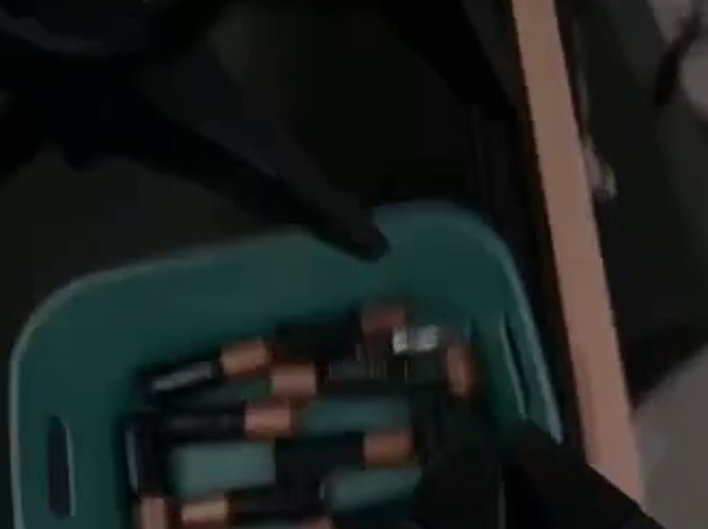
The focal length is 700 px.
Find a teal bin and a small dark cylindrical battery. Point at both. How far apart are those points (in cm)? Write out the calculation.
Teal bin: at (147, 312), depth: about 23.5 cm
Small dark cylindrical battery: at (252, 420), depth: about 25.4 cm
Offset in the image plane: about 4.9 cm
Depth offset = 25.4 - 23.5 = 1.9 cm
Straight-line distance = sqrt(offset in the image plane^2 + depth offset^2) = sqrt(4.9^2 + 1.9^2) = 5.3 cm
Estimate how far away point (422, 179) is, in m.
0.30
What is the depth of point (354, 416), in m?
0.26
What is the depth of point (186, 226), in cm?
29.3
